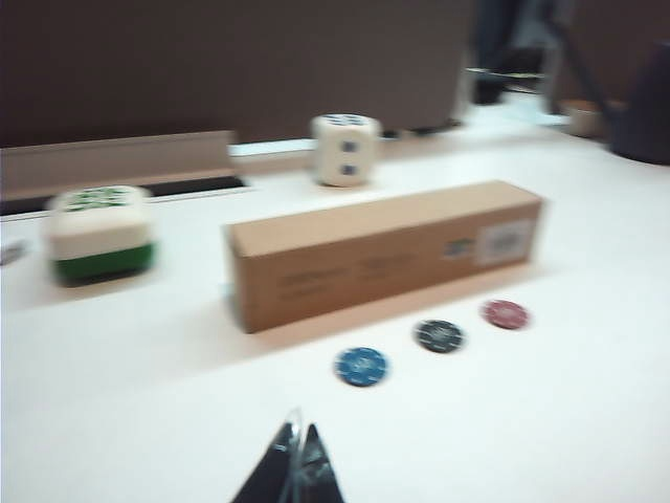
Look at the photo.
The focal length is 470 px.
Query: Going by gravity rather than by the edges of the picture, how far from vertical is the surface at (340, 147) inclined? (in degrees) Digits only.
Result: 1
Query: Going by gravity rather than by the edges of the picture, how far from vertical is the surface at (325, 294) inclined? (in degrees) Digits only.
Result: 2
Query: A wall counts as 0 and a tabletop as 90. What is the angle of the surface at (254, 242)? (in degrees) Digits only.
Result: 90
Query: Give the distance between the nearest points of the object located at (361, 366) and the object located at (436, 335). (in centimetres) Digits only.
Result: 3
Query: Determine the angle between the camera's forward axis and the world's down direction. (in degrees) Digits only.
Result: 61
